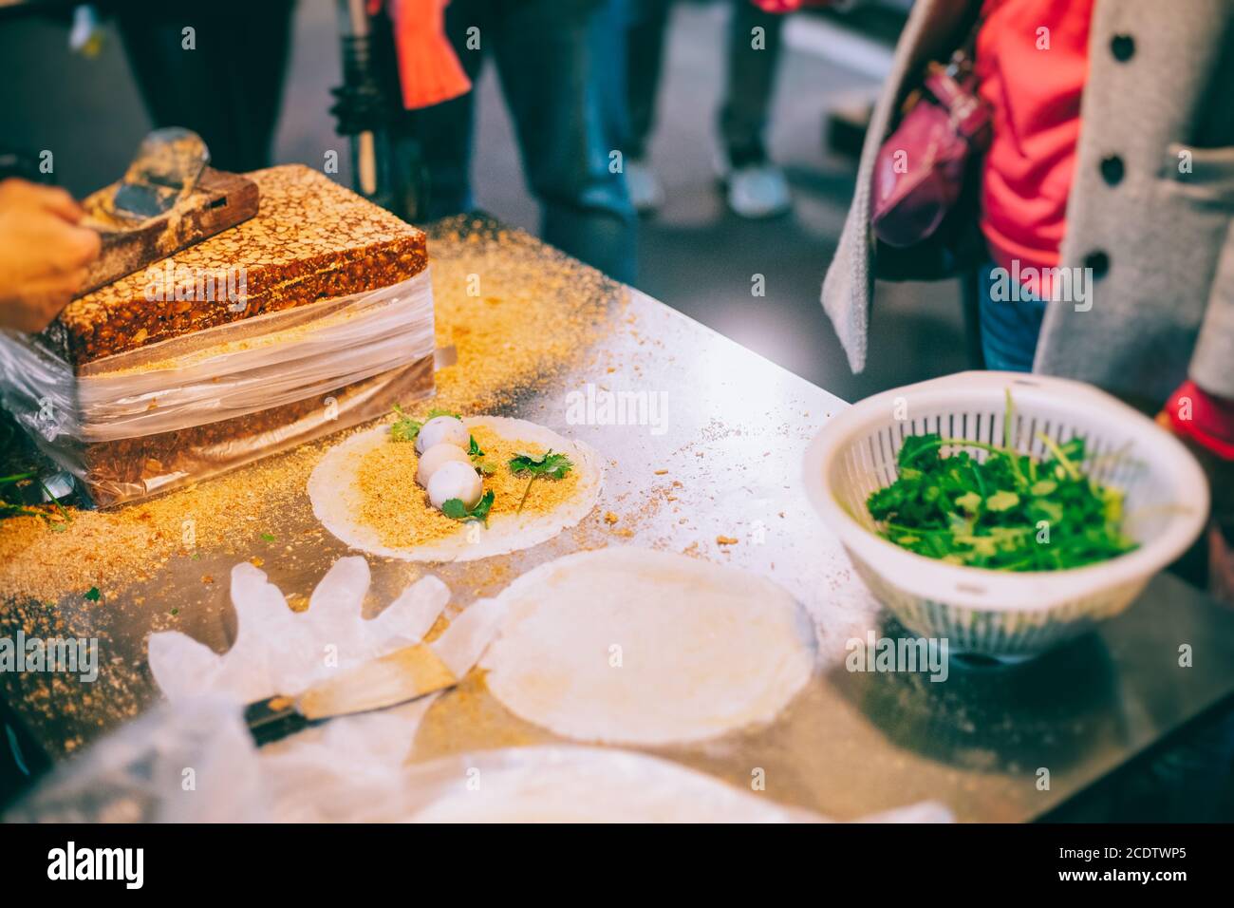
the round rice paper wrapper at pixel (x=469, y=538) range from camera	121.7 cm.
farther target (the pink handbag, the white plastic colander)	The pink handbag.
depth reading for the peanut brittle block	127.0 cm.
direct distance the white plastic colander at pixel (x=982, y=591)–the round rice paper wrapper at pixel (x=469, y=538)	40.5 cm.
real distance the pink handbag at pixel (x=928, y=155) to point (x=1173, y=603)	43.0 cm.
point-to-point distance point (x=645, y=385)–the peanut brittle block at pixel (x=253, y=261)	35.0 cm.
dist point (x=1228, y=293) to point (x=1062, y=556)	23.6 cm.
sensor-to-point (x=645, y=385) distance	139.6 cm.
